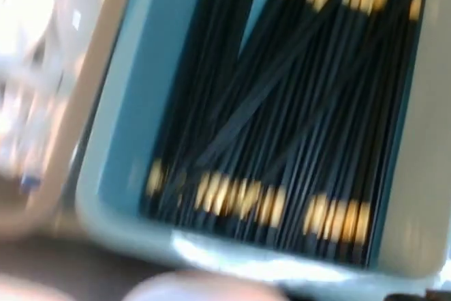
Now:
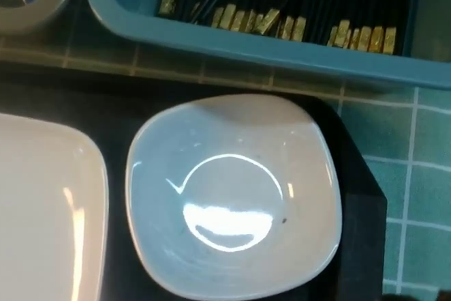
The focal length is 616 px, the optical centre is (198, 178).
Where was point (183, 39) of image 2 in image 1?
[164, 253]
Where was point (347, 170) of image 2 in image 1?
out of view
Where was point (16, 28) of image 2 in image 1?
[8, 234]
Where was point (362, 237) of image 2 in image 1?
out of view
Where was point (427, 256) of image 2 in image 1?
out of view
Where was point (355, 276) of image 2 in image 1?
out of view
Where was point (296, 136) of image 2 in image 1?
out of view
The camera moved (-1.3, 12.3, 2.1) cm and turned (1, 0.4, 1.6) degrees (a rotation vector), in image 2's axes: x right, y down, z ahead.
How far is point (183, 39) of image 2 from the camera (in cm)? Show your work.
Match in image 1: (164, 253)
Lens distortion: small
Corrected for the turn = (164, 253) rotated by (-1, -0.4, -1.6) degrees = (162, 265)
Shift in y = 265 - 39 = 226 px
Pixels from centre = 265 - 178 = 87 px
Depth = (focal length * move down - pixels from centre * move ahead) / shift = (616 * 12.3 - 87 * 2.1) / 226 = (7576.8 - 182.7) / 226 = 7394.1 / 226 = 32.7 cm
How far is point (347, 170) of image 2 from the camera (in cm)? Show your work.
Match in image 1: out of view, so can't triangulate
Depth: about 37.7 cm
